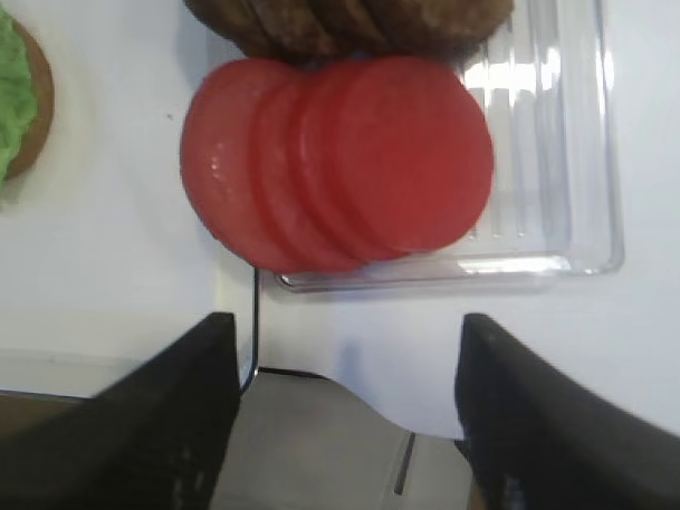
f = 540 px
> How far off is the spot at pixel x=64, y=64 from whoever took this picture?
about 284 millimetres
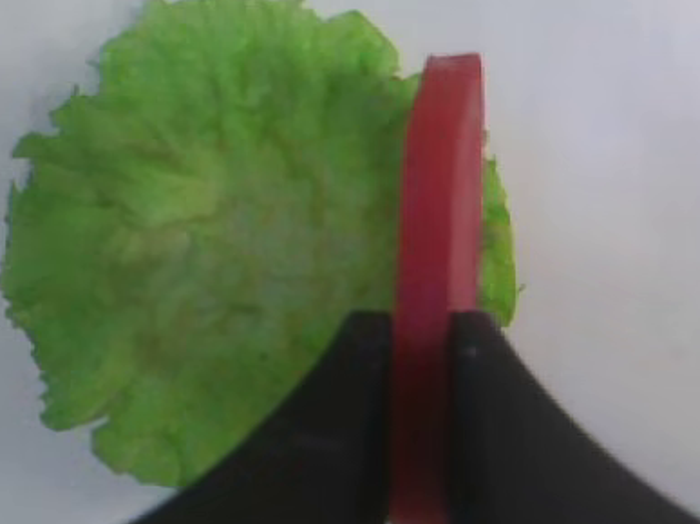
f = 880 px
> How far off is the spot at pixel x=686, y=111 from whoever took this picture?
about 208 millimetres
